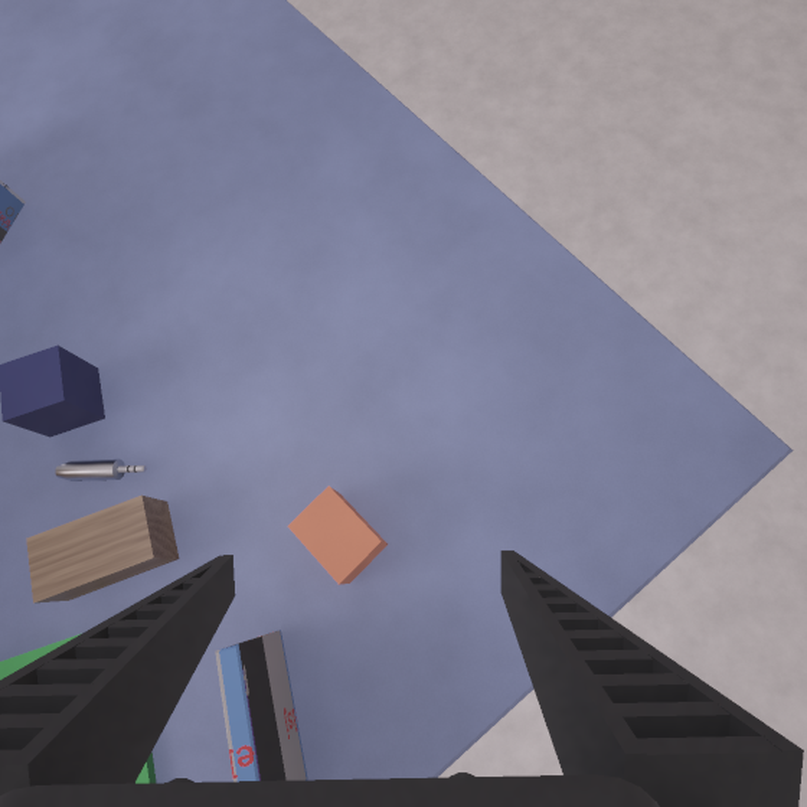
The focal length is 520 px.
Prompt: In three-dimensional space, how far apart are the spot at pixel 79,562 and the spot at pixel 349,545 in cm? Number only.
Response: 12

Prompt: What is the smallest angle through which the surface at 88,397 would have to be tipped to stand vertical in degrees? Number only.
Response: 0

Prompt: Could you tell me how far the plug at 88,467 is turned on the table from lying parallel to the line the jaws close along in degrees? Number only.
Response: 0

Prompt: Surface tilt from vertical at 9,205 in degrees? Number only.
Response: 0

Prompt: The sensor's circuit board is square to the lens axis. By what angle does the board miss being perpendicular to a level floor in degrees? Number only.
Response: 71

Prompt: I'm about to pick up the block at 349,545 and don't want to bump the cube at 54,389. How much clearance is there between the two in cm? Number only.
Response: 13

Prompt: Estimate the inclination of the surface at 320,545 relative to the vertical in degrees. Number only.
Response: 90

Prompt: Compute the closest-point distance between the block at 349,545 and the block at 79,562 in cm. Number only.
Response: 6

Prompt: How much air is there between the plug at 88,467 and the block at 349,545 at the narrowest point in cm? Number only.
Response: 9

